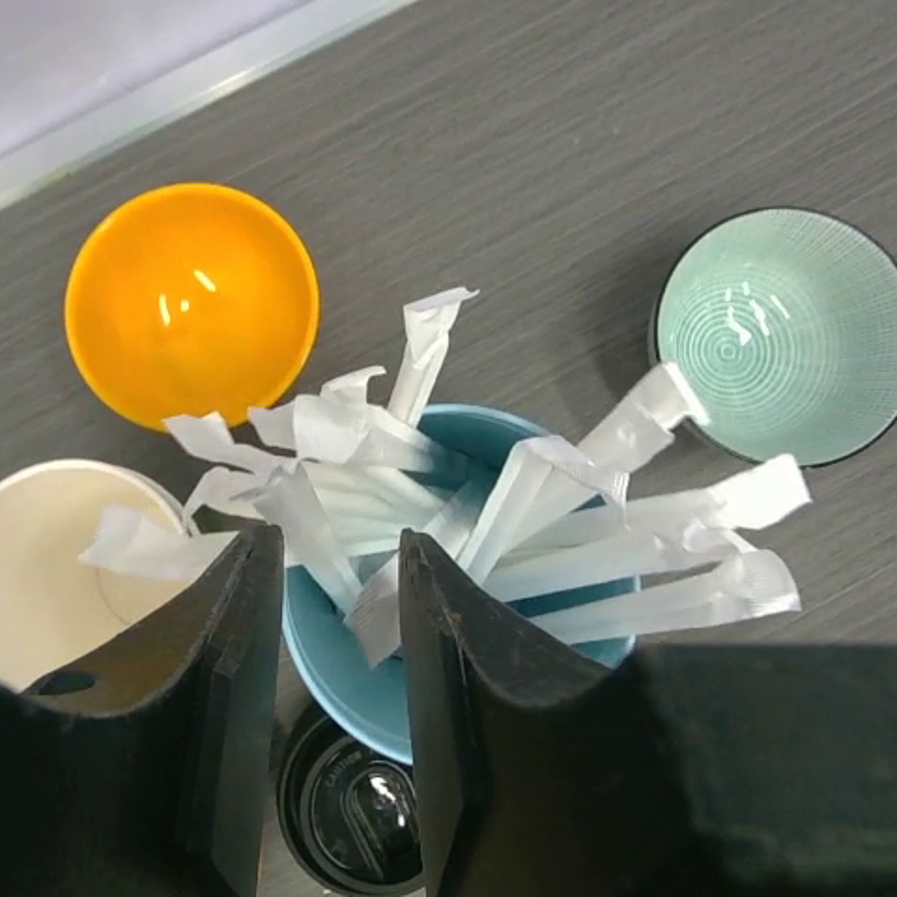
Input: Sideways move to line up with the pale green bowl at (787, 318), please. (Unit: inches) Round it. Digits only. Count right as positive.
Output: 8
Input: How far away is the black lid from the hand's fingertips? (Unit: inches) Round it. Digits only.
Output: 8
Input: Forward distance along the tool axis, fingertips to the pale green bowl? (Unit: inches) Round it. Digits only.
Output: 7
